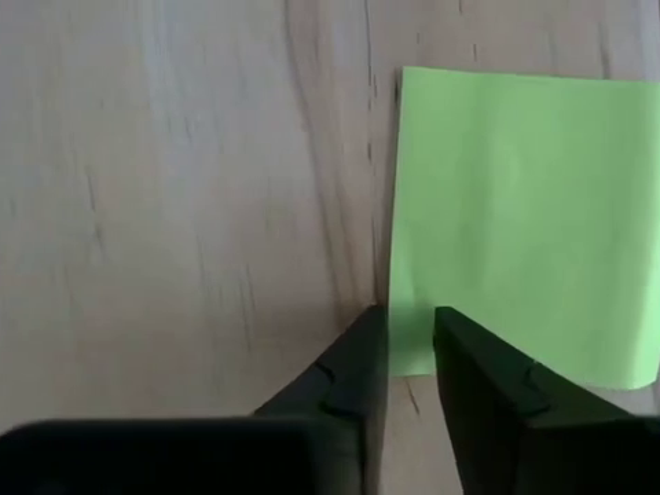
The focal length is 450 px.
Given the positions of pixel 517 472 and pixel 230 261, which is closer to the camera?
pixel 517 472

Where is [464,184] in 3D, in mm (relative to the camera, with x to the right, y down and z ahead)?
(31, -14, 100)

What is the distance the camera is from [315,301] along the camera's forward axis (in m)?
0.10

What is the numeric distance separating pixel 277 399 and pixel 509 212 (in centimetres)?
6.8

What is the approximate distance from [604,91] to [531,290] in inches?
2.00

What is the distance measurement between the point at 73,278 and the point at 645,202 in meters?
0.13

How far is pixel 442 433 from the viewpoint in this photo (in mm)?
102

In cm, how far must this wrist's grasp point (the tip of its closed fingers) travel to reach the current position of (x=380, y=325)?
1.8

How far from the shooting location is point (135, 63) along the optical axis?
99 mm

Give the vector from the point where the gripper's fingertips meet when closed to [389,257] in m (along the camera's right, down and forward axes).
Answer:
(-0.007, -0.017, -0.007)

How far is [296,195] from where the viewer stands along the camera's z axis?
100 mm

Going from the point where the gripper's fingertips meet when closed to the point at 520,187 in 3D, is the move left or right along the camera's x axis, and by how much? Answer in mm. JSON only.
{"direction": "right", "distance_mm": 23}

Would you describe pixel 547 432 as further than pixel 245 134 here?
No

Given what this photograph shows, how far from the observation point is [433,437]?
0.10m

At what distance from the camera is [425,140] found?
0.328 feet

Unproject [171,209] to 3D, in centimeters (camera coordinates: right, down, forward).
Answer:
(-3.4, -0.8, 10.0)

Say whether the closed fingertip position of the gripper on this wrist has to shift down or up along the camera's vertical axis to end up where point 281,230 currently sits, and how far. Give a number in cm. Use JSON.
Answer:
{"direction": "up", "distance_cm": 2.3}

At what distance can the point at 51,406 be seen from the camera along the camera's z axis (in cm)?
10.0

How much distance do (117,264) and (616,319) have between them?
0.378 feet

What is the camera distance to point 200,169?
10.0 centimetres

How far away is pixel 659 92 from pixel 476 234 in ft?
0.19

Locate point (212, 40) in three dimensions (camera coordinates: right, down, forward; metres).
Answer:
(-0.025, -0.045, 0.099)

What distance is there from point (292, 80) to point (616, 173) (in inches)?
3.12

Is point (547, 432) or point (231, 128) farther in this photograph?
point (231, 128)

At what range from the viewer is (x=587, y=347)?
0.10 m
